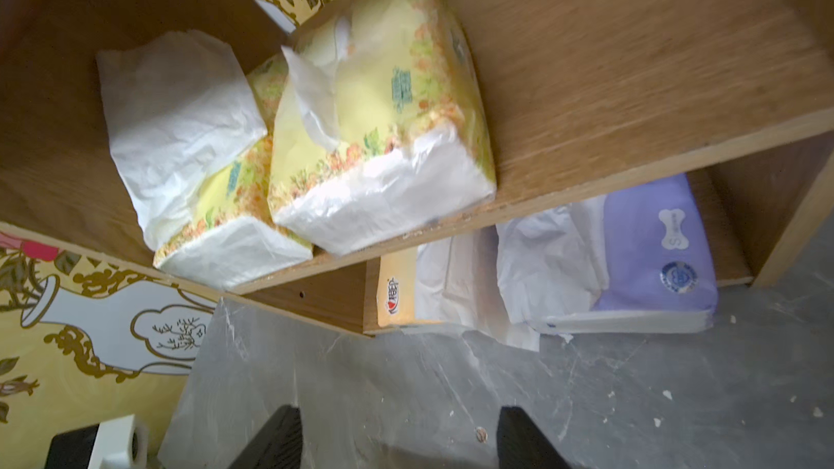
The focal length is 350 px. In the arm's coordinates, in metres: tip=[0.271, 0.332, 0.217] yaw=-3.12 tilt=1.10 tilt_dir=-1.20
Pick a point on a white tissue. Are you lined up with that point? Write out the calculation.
White tissue: at (178, 102)
Where the gripper would land, going straight down: (562, 438)
Gap right in the image ~ -0.122 m
Gap up in the image ~ 0.155 m
Image right, in the arm's axes = (cos(yaw), sin(yaw)) = (cos(-3.12), sin(-3.12)) = (-1.000, -0.022)
Image up, in the arm's axes = (-sin(yaw), cos(yaw)) = (0.022, -1.000)
Move = gap right * image right + gap up * image up = -0.122 * (-1.000, -0.022) + 0.155 * (0.022, -1.000) = (0.125, -0.152) m
Target = tip + move = (0.271, 0.332) + (0.125, -0.152) = (0.396, 0.180) m
Length of the move = sqrt(0.125**2 + (-0.152)**2) = 0.197 m
Lined up (within 0.02 m)? 0.197 >= 0.02, so no
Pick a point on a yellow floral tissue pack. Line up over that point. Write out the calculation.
Yellow floral tissue pack: at (380, 133)
Where the gripper would land, going straight down: (562, 438)
Gap right in the image ~ 0.002 m
Gap up in the image ~ 0.089 m
Image right, in the arm's axes = (cos(yaw), sin(yaw)) = (cos(-3.12), sin(-3.12)) = (-1.000, -0.022)
Image up, in the arm's axes = (-sin(yaw), cos(yaw)) = (0.022, -1.000)
Move = gap right * image right + gap up * image up = 0.002 * (-1.000, -0.022) + 0.089 * (0.022, -1.000) = (0.000, -0.089) m
Target = tip + move = (0.271, 0.332) + (0.000, -0.089) = (0.271, 0.243) m
Length of the move = sqrt(0.000**2 + (-0.089)**2) = 0.089 m
Lined up already (within 0.02 m)? 0.089 >= 0.02, so no
